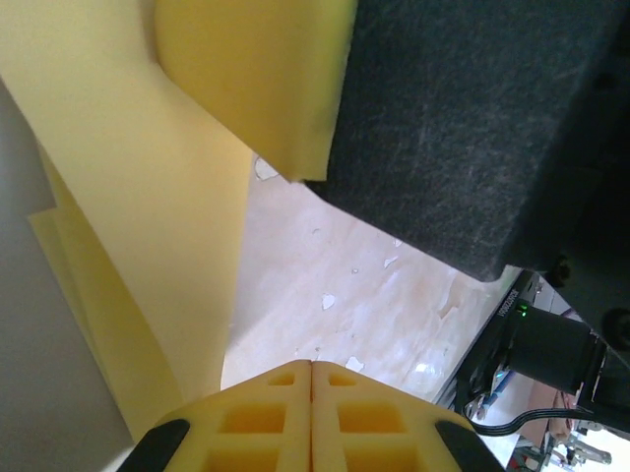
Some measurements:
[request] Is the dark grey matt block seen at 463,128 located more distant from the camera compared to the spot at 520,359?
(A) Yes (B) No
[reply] B
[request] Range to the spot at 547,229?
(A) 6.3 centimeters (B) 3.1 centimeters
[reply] A
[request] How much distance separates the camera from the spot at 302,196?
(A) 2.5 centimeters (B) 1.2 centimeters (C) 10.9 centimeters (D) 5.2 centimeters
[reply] C
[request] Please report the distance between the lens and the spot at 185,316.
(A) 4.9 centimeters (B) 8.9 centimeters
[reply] B
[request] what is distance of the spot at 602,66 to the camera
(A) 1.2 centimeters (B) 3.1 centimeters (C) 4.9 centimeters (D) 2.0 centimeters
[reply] C
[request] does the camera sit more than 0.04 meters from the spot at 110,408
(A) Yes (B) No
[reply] A
